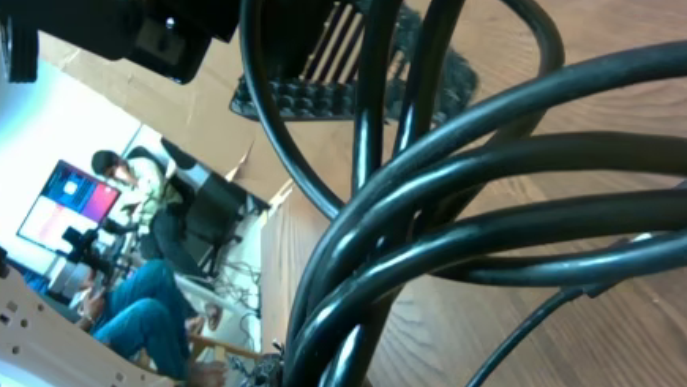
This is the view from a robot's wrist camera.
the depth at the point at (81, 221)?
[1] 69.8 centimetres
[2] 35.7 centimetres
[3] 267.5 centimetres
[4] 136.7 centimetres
[3]
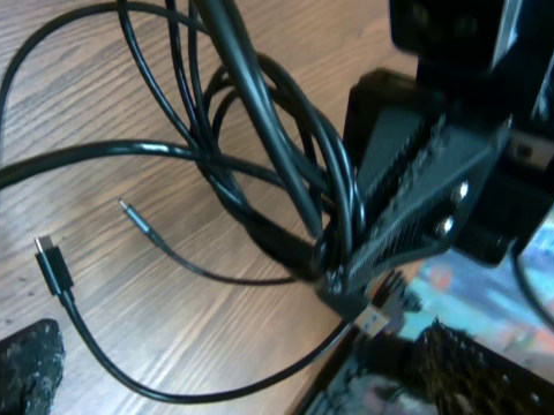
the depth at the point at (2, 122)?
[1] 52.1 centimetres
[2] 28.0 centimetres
[2]
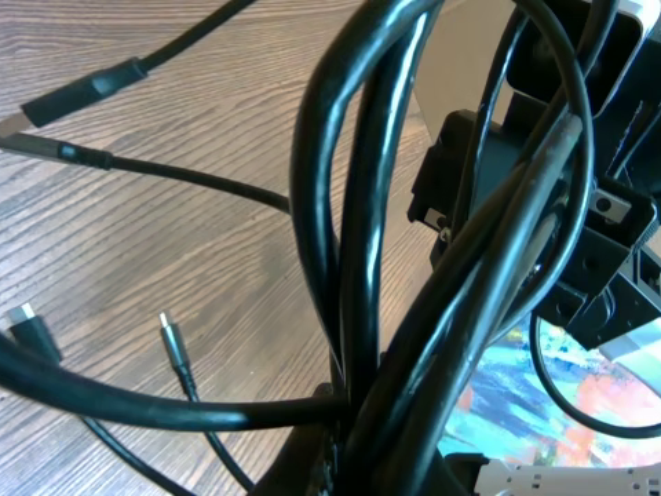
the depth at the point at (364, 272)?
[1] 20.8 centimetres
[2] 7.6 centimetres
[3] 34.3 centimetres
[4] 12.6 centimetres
[2]
